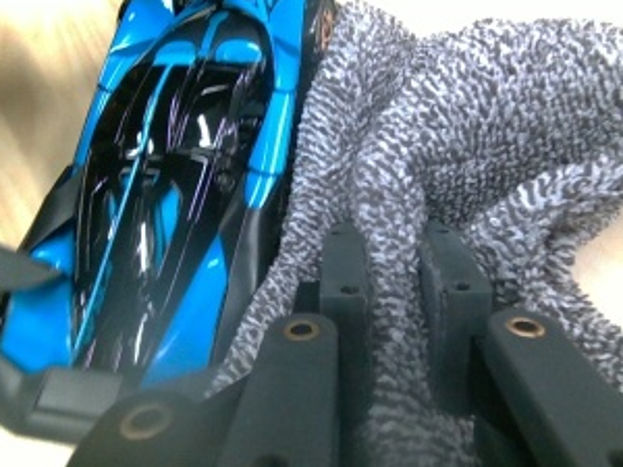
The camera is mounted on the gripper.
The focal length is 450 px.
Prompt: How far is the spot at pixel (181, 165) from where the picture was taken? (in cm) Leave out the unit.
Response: 10.9

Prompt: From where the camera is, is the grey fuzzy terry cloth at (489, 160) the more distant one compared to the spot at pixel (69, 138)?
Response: No.

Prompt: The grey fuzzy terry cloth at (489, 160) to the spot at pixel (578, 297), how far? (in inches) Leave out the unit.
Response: 1.2

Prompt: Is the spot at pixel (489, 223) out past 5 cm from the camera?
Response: Yes.

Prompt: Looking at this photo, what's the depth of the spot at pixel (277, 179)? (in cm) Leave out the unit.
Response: 11.4

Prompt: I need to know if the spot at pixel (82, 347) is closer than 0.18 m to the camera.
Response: Yes.

